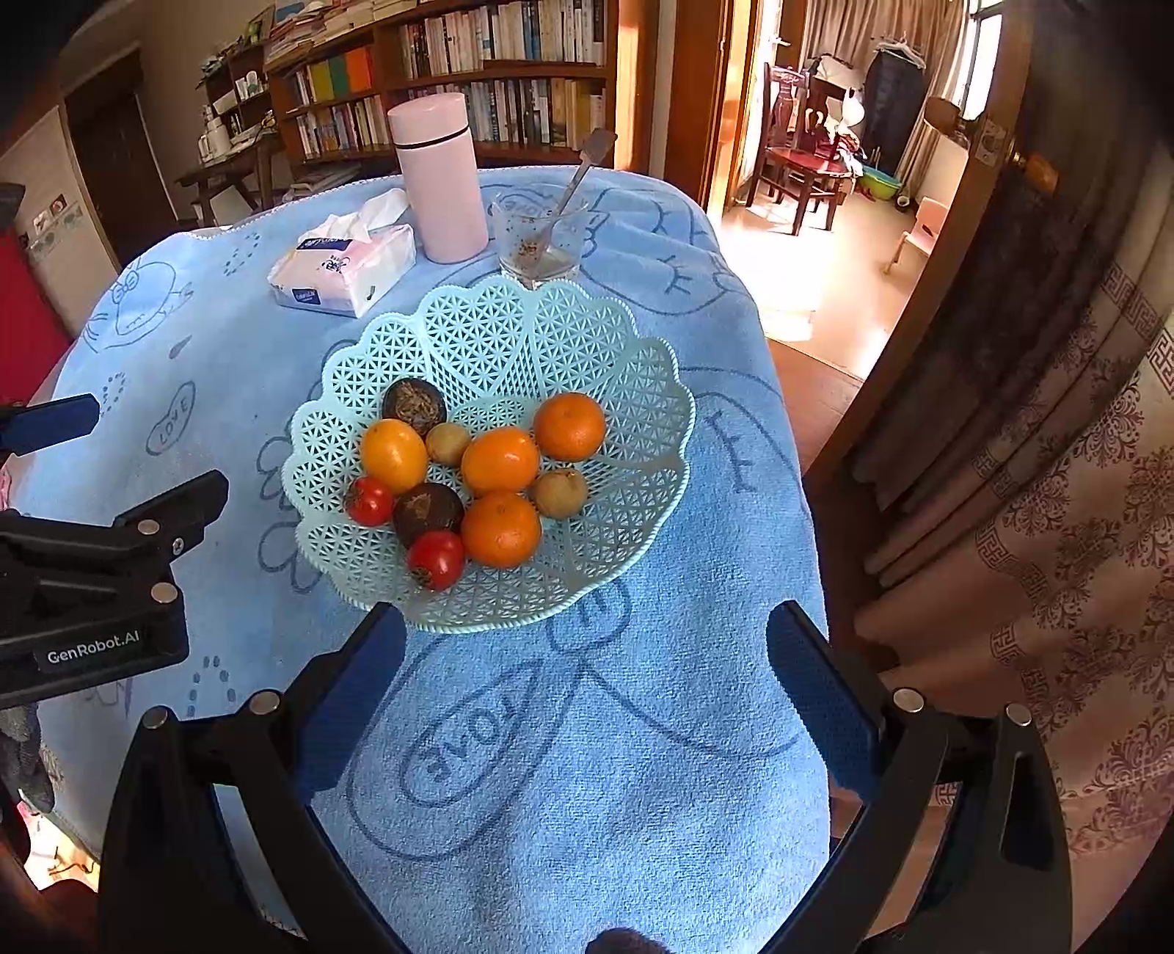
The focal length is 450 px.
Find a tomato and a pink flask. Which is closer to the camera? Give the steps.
Tomato: pixel (438, 555), depth ≈ 19.4 cm
Pink flask: pixel (430, 127), depth ≈ 25.1 cm
Compare the depths: 19.4 < 25.1
Answer: tomato
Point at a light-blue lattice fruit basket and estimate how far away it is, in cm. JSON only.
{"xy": [499, 346], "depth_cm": 28.5}
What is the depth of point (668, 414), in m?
0.227
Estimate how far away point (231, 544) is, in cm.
23.3
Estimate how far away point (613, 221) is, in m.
0.379
